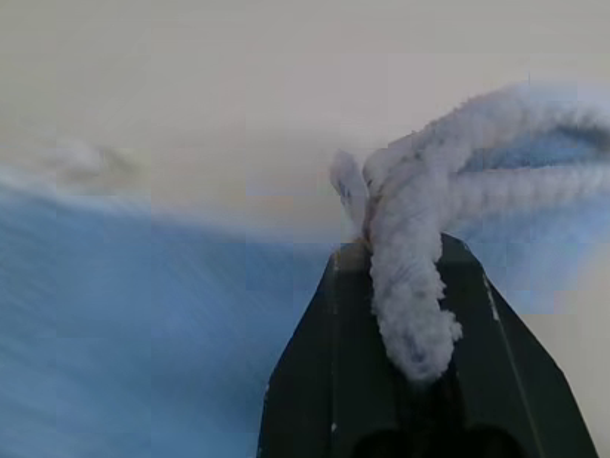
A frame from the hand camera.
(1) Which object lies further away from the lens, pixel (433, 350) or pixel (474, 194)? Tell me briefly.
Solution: Looks like pixel (474, 194).
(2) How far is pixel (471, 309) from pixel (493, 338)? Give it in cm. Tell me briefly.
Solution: Estimated: 0.4cm.
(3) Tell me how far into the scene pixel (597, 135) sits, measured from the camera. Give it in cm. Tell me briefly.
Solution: Its depth is about 9.1cm.
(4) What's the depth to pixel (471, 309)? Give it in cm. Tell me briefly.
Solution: Around 6.5cm.
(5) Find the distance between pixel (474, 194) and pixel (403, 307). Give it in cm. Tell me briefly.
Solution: Looks like 2.6cm.
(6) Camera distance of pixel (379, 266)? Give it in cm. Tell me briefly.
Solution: It's about 6.9cm away.
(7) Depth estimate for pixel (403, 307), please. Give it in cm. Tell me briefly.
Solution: I'd say 6.4cm.
